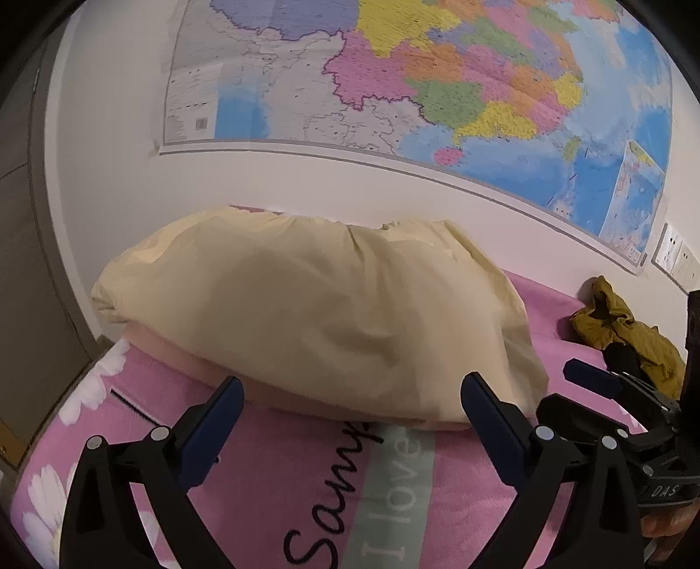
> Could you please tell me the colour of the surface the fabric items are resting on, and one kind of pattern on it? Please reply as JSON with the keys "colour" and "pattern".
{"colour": "pink", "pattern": "white flowers"}
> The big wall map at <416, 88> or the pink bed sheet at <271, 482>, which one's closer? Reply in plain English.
Comparing the pink bed sheet at <271, 482> and the big wall map at <416, 88>, the smaller distance from the camera belongs to the pink bed sheet.
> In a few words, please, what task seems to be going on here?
Handling or folding cloth items
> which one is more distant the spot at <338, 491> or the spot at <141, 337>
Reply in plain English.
Of the spot at <338, 491> and the spot at <141, 337>, the camera is farther from the spot at <141, 337>.
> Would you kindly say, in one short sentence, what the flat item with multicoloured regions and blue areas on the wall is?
It is a map.
